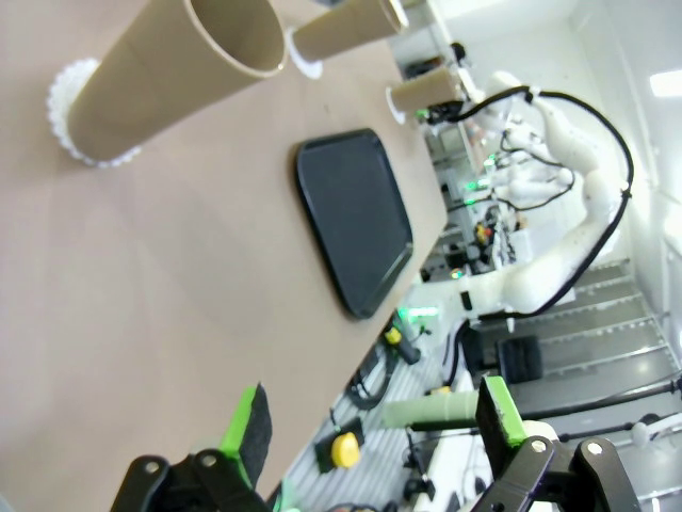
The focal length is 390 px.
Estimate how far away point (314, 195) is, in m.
0.515
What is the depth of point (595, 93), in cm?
369.3
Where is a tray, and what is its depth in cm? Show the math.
Location: (354, 219)
Edges: (330, 136), (385, 296)
Span in the image = √((385 - 330)² + (296 - 136)²) = 169 px
True span ≈ 26.4 cm
Distance = focal length · true span / span in the image = 390 · 26.4 / 169 = 60.9 cm
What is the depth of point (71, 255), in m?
0.225
